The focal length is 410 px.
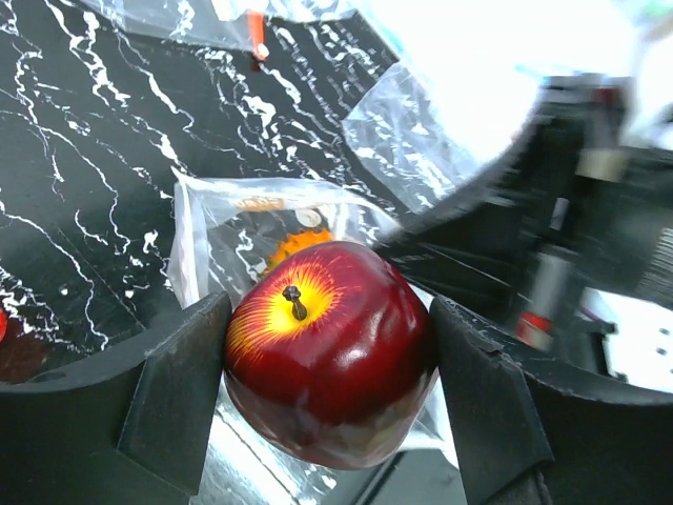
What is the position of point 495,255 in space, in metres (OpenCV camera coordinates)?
(0.069, -0.001, 0.180)

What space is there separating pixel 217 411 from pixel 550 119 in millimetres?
337

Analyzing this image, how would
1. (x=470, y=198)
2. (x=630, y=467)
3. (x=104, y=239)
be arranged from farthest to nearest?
(x=104, y=239) → (x=470, y=198) → (x=630, y=467)

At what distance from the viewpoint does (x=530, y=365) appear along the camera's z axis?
0.283ft

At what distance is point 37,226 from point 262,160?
22.2 cm

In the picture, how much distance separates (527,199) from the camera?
0.520ft

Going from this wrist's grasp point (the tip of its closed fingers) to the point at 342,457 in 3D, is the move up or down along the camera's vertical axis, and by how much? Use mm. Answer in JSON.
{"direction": "down", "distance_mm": 45}

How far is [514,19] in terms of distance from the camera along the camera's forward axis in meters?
0.55

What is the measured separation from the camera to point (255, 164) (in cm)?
45.6

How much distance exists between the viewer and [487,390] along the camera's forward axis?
0.10 meters

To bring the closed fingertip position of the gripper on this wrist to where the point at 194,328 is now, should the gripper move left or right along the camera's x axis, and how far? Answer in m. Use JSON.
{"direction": "left", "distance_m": 0.036}

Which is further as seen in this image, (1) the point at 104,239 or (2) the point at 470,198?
(1) the point at 104,239

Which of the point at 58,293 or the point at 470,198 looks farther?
the point at 58,293

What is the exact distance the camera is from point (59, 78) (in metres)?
0.39

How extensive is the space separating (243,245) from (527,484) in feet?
1.18

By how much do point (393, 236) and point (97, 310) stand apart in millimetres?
274

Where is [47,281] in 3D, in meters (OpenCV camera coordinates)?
(-0.241, 0.021, 0.337)

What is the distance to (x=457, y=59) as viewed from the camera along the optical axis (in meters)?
0.60

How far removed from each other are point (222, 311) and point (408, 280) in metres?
0.11

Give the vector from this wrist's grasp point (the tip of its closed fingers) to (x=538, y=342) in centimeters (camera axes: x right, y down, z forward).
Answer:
(8.6, 1.7, 2.2)

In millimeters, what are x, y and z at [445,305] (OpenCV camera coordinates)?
(36, 17, 139)

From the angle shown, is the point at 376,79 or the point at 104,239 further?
the point at 376,79

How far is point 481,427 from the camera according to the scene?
4.03 inches

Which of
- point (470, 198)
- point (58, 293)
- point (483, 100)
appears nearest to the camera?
point (470, 198)

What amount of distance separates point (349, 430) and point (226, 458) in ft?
0.91

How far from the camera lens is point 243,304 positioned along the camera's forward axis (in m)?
0.14

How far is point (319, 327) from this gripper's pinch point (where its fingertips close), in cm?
2.3
